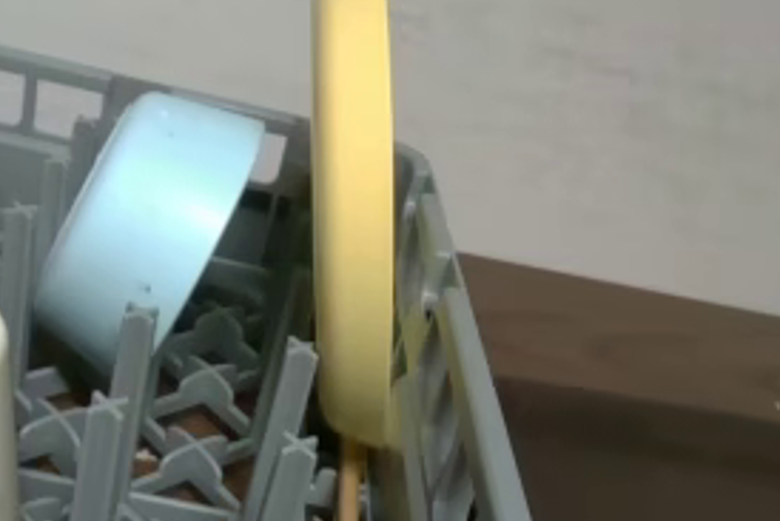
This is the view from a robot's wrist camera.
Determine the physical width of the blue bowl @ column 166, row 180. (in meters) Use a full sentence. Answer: A gripper closing on the blue bowl @ column 166, row 180 needs an opening of about 0.050 m.
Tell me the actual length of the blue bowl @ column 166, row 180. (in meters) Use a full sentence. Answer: The true length of the blue bowl @ column 166, row 180, not its pixel size, is 0.099 m.
